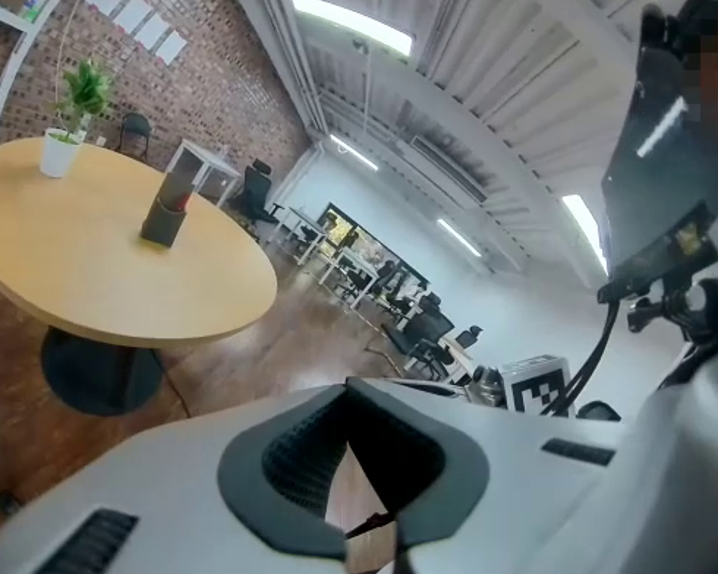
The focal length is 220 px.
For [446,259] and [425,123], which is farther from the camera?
[446,259]

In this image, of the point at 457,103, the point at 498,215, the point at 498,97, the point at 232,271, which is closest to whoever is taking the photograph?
the point at 232,271

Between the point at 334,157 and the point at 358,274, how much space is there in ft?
8.818

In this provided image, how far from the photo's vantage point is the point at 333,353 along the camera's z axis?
213.4 centimetres

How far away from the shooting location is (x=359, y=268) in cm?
420.0

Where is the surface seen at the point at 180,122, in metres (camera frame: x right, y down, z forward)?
(-2.001, -1.869, 1.670)

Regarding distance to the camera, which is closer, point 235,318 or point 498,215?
point 235,318

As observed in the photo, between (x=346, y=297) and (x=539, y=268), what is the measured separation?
3673mm

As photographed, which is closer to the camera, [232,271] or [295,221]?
[232,271]

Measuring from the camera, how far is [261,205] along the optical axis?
2834mm

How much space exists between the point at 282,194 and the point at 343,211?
146.1cm

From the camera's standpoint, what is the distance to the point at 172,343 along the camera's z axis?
280 mm

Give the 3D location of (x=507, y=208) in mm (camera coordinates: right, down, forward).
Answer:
(2342, -1197, 3005)

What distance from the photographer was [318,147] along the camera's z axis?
170.83 inches

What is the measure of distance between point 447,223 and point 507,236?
1.195m

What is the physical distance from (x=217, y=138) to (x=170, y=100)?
3.326 feet

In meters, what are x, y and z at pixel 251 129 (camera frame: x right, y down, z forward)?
(-1.706, -2.535, 2.821)

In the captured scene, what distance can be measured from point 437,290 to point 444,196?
1.993 metres

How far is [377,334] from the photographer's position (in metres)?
3.607

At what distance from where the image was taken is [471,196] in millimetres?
2812

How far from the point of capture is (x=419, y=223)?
14.940ft

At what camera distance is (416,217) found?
4.535m

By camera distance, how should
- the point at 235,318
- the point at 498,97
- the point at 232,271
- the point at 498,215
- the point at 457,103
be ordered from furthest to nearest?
the point at 498,215, the point at 457,103, the point at 498,97, the point at 232,271, the point at 235,318
